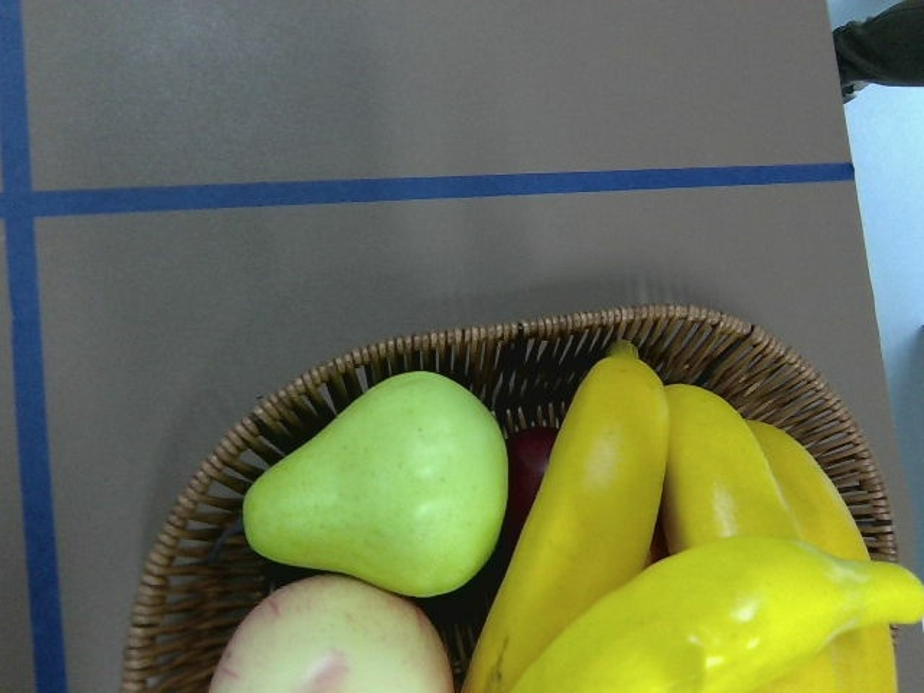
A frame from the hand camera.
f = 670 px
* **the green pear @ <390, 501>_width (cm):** 7.3
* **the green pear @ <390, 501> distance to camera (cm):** 20.9
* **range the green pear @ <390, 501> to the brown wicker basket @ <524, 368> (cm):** 9.0
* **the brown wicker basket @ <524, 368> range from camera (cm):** 27.5
